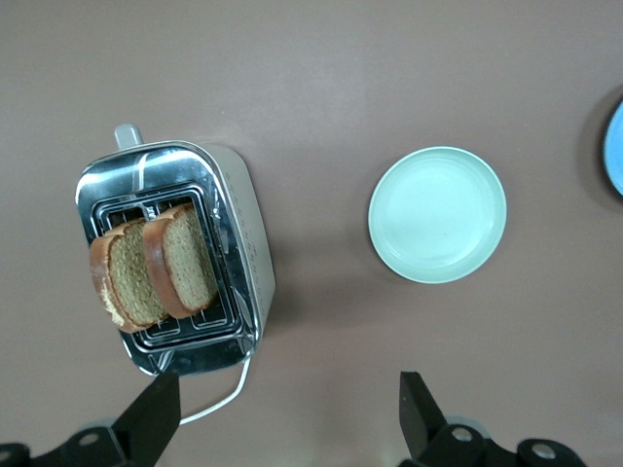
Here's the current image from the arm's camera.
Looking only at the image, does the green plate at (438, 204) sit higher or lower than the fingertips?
In the image, the green plate at (438, 204) appears higher than the fingertips.
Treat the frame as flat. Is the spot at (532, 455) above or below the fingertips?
The spot at (532, 455) appears below the fingertips in the frame.
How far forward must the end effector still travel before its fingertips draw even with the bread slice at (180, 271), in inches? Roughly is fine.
Around 8 inches to go.
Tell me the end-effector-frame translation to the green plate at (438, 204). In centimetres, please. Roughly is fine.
Go 19 centimetres to the right, 8 centimetres up and 39 centimetres forward.
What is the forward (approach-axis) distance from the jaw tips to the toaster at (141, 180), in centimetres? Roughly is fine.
Around 21 centimetres forward.
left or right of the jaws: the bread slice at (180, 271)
That's left.
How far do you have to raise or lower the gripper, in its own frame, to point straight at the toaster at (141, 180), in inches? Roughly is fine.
The up/down offset of the toaster at (141, 180) from the tool axis, in the gripper frame, is 4 inches up.
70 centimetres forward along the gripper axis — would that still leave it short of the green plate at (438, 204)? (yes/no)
No.
